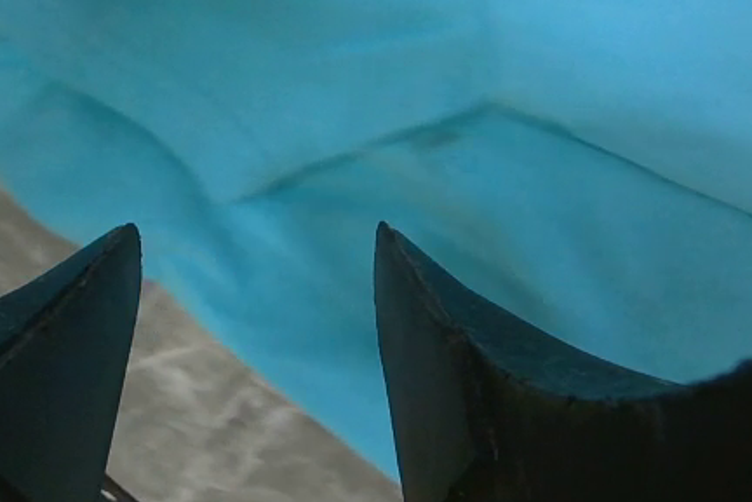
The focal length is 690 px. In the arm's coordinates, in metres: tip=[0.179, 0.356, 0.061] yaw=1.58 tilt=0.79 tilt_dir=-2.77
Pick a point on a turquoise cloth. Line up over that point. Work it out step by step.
Turquoise cloth: at (251, 2)
Going straight down, the gripper lands at: (315, 203)
Gap right in the picture ≈ -0.016 m
Gap up in the picture ≈ 0.054 m
Picture right, in the arm's axes = (cos(yaw), sin(yaw)) = (cos(1.58), sin(1.58)) = (-0.009, 1.000)
Picture up, in the arm's axes = (-sin(yaw), cos(yaw)) = (-1.000, -0.009)
Move = gap right × picture right + gap up × picture up = -0.016 × (-0.009, 1.000) + 0.054 × (-1.000, -0.009) = (-0.054, -0.016) m
Goal = tip + move = (0.179, 0.356) + (-0.054, -0.016) = (0.125, 0.340) m
Distance to move = √((-0.054)² + (-0.016)²) = 0.056 m
Already lined up (within 0.02 m)? 0.056 ≥ 0.02, so no
